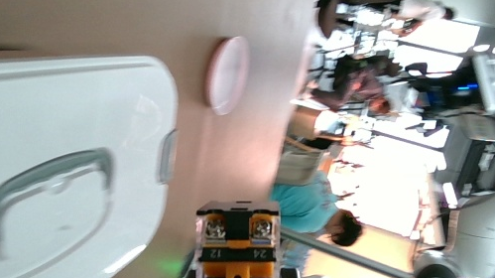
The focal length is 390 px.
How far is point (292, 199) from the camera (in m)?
2.14
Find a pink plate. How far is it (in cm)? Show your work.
Position in the image: (227, 71)
Endpoints: (217, 113), (236, 37)
Apparent span = sqrt((236 - 217)^2 + (113 - 37)^2) = 78 px
Real span: about 17.6 cm
Distance from the camera = focal length * real span / apparent span = 390 * 17.6 / 78 = 88.0 cm
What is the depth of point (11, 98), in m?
0.24
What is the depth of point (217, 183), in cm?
104.3
